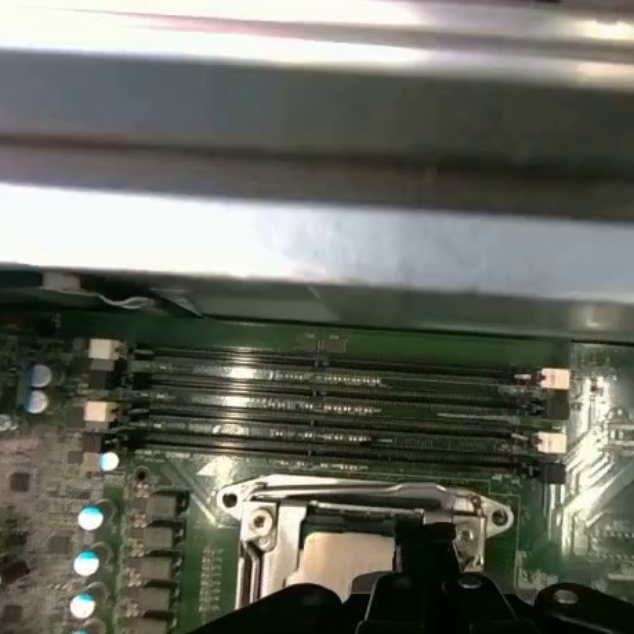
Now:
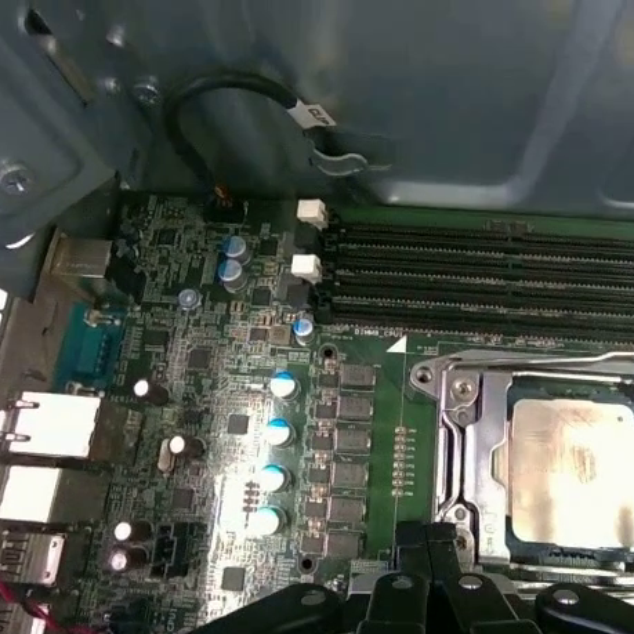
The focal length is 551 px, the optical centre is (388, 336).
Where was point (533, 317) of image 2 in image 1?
[338, 442]
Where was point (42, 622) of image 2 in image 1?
out of view
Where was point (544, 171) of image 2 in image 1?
[339, 311]
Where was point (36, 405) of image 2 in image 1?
out of view
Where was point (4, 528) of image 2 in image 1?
out of view
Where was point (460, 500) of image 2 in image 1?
hidden
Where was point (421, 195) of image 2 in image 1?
[233, 309]
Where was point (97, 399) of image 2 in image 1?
out of view
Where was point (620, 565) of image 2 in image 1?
out of view
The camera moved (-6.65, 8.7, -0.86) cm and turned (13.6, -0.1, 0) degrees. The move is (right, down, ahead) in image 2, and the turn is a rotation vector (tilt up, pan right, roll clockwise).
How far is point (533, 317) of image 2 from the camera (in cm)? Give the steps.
In image 1: (338, 442)
Lens distortion: small
Without the rotation = (338, 442) rotated by (-13.6, 0.1, 0) degrees = (335, 587)
Shift in y = 587 − 317 = 270 px
Pixels from centre = 587 − 336 = 251 px
Depth = (focal length × move down − pixels from centre × move ahead) ÷ shift = (551 × 8.7 − 251 × (-0.86)) ÷ 270 = (4793.7 − (-215.86)) ÷ 270 = 5009.56 ÷ 270 = 18.6 cm
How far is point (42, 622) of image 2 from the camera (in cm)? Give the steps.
In image 1: out of view, so can't triangulate
Depth by eye ≈ 14.5 cm
